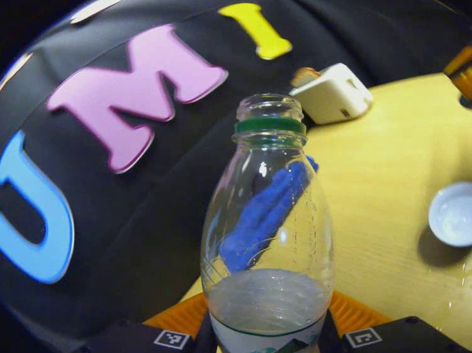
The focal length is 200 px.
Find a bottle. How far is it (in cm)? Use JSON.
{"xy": [265, 245], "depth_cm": 7.5}
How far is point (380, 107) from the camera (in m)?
0.360
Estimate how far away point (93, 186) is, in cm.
27.1
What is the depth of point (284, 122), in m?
0.082
